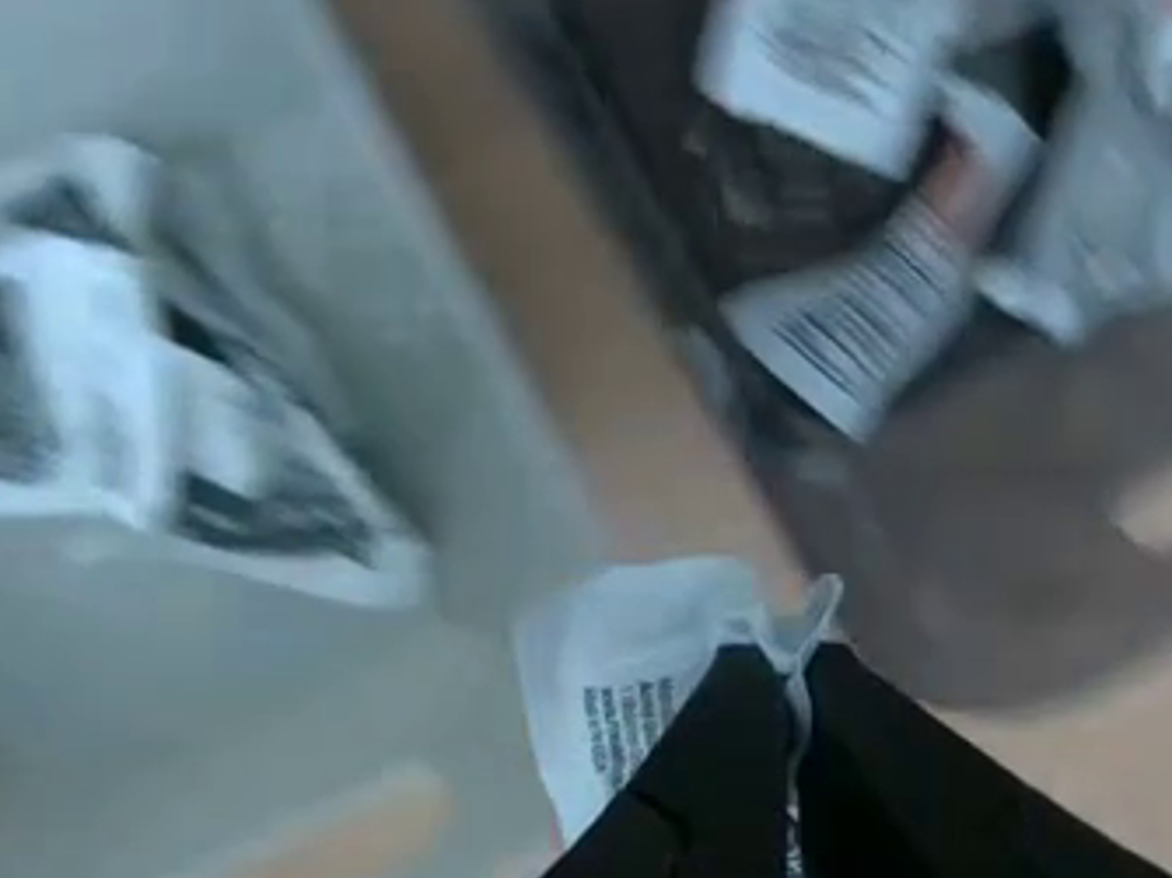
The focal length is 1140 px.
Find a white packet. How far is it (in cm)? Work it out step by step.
Pixel: (844, 323)
Edges: (781, 382), (1030, 132)
Span in pixels = √((1030 − 781)² + (382 − 132)²) = 353 px
Real span ≈ 5.7 cm
Depth = focal length × real span / span in pixels = 1140 × 5.7 / 353 = 18.4 cm
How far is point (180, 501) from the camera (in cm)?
18.1
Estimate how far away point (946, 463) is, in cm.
21.1
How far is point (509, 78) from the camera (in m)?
0.18
